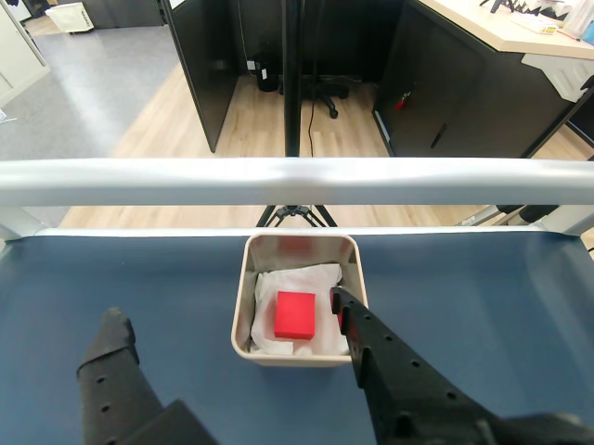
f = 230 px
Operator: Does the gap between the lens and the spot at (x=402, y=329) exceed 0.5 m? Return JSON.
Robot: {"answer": false}
